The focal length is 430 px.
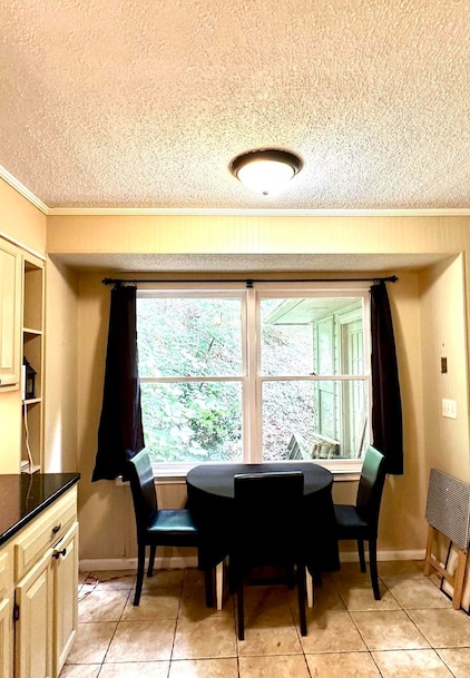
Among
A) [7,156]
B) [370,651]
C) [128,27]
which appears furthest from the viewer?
[370,651]

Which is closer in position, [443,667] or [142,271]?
[443,667]

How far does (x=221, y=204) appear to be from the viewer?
269 cm

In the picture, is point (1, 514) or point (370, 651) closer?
point (1, 514)

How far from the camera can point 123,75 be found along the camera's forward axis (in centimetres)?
142

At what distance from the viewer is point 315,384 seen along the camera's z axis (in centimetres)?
361

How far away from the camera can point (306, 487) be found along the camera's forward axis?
2.69m

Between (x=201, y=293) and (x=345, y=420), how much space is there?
5.27 ft

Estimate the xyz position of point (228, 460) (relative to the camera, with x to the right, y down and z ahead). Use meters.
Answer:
(-0.06, 0.99, 3.48)

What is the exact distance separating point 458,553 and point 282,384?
162cm

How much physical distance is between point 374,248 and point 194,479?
196cm

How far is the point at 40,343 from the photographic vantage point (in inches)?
100

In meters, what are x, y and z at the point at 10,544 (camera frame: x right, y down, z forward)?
(-0.83, 0.76, 1.52)

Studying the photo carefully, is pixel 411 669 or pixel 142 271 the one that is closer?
pixel 411 669

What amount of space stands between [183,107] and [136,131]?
0.28 meters

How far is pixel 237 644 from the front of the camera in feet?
7.77

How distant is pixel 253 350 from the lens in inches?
138

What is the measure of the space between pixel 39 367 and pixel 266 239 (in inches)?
65.5

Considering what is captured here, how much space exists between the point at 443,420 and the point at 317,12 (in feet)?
9.10

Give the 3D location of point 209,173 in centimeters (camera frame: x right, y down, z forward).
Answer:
(-14, -87, 223)

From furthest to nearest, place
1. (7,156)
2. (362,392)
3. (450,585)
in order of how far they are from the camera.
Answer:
(362,392) → (450,585) → (7,156)

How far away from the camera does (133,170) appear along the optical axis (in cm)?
217

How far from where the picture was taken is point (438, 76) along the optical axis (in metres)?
1.53
